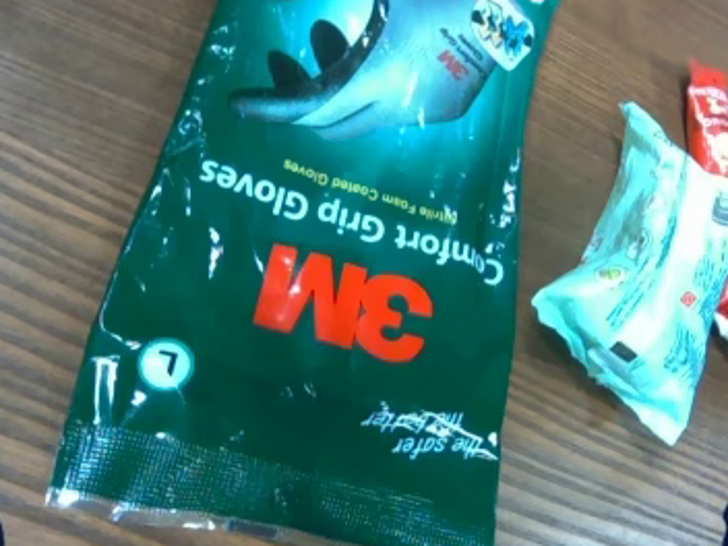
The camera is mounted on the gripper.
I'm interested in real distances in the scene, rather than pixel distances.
straight-line distance point (54, 323) to point (274, 180) = 8.1 cm
measured depth of point (147, 358) = 20.1 cm
further back: point (276, 410) or point (687, 383) = point (687, 383)
real distance point (23, 87) to point (276, 410) = 13.3 cm
distance camera to point (23, 87) = 21.9 cm
distance from camera to point (274, 180) = 22.3 cm
